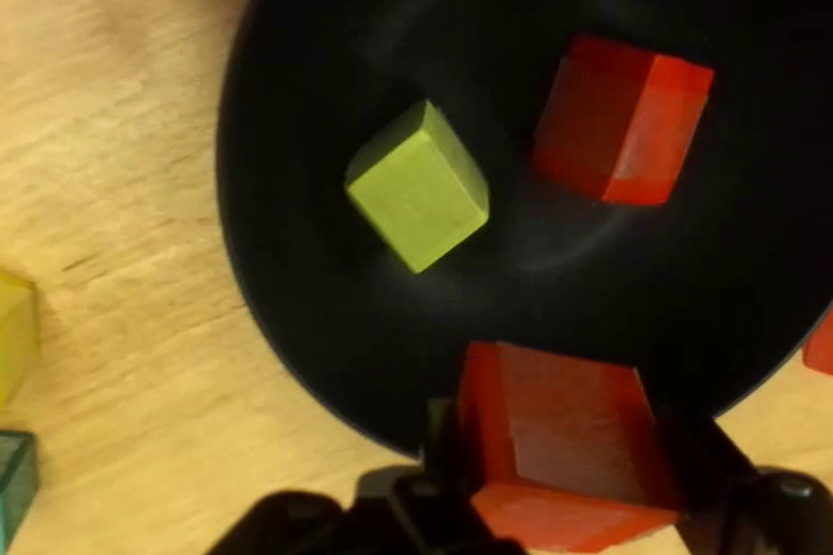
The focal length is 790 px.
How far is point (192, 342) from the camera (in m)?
0.27
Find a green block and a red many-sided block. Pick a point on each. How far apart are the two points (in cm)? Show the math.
Green block: at (414, 178), depth: about 21.8 cm
Red many-sided block: at (628, 92), depth: about 20.9 cm
Difference across the image: about 6.1 cm
Depth difference = 21.8 - 20.9 = 0.9 cm
Total distance = sqrt(difference across the image^2 + depth difference^2) = sqrt(6.1^2 + 0.9^2) = 6.2 cm
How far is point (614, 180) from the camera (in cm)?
21.5
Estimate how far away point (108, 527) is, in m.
0.30
